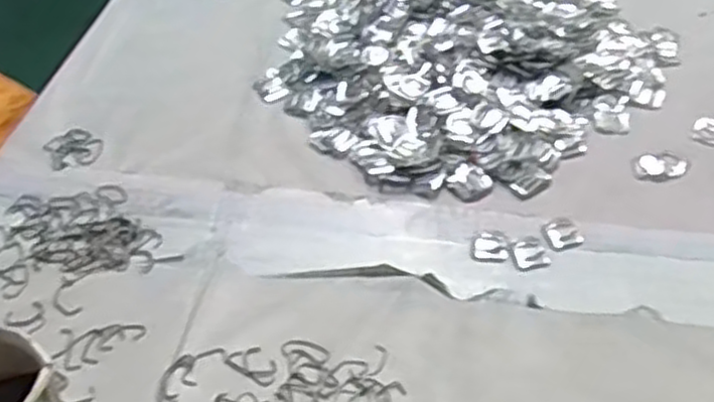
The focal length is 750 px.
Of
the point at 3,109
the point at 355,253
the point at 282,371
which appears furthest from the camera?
the point at 3,109

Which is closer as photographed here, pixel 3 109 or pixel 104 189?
pixel 104 189

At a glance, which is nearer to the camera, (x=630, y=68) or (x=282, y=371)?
(x=282, y=371)

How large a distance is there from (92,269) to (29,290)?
2.00 inches

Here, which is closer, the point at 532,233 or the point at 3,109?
the point at 532,233

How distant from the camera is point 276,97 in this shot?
2.776 feet

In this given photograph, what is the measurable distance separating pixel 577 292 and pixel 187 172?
396mm

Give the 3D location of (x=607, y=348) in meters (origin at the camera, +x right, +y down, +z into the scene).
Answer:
(0.204, 0.119, 0.604)

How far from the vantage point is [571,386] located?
1.906 feet

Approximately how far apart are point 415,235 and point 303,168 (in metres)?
0.143

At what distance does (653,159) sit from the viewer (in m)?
0.757

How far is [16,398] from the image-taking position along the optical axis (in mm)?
507

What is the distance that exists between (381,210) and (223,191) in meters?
0.155

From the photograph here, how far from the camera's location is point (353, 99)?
0.822 m

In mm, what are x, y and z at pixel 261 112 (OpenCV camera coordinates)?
(-105, -98, 836)

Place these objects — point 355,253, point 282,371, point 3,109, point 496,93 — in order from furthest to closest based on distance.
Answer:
point 3,109 > point 496,93 > point 355,253 > point 282,371

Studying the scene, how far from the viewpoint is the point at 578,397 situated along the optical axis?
57.4 cm

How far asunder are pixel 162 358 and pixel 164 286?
7.6 centimetres

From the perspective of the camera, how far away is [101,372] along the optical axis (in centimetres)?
60.4

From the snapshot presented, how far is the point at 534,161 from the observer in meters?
0.746

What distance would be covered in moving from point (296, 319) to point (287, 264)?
5.9cm

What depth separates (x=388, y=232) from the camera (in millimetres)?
694

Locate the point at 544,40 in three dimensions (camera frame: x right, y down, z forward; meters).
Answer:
(0.214, -0.183, 0.842)
